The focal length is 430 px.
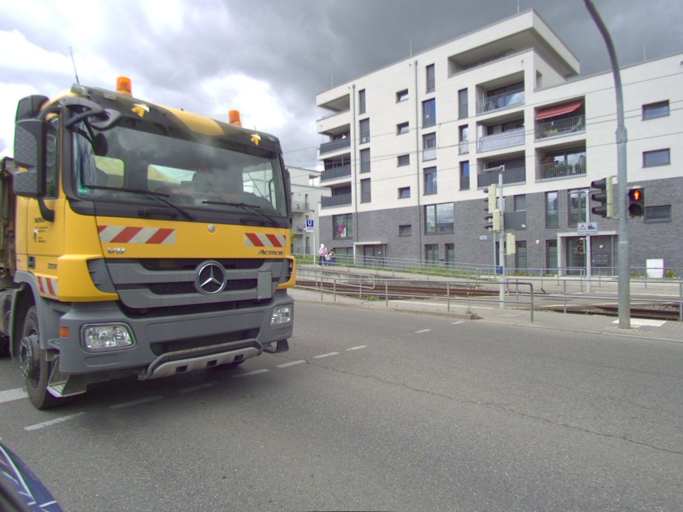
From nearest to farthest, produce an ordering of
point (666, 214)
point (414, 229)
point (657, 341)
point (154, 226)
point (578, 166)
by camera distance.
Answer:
point (154, 226), point (657, 341), point (666, 214), point (578, 166), point (414, 229)

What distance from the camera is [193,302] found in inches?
177

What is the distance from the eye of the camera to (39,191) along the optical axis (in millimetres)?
3929

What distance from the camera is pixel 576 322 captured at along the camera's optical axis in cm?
950

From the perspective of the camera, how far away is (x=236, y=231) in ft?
15.6

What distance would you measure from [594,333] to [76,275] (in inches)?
332

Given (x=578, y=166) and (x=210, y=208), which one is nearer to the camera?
(x=210, y=208)

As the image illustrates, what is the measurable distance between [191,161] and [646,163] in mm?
29234

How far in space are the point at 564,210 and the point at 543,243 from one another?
104 inches

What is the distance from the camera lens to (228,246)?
466 cm

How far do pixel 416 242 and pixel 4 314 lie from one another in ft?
111

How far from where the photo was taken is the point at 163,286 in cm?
420

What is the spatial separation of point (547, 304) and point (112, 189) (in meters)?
12.6

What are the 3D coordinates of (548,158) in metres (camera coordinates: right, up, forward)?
(14.87, 6.77, 30.15)

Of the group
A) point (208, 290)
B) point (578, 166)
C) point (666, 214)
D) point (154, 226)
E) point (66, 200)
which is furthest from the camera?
point (578, 166)

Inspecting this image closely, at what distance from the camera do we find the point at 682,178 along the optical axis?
24.6m

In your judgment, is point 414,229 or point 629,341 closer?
point 629,341

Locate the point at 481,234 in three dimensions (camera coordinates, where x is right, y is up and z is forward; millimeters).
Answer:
(11107, 1628, 33425)

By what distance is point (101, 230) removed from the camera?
3.87 meters

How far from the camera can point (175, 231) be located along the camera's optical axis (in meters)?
4.23

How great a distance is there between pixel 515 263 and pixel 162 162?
30.1 metres

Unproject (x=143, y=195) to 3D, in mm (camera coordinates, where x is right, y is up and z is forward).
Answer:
(-2683, 804, 5834)

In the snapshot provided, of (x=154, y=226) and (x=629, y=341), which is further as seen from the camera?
(x=629, y=341)
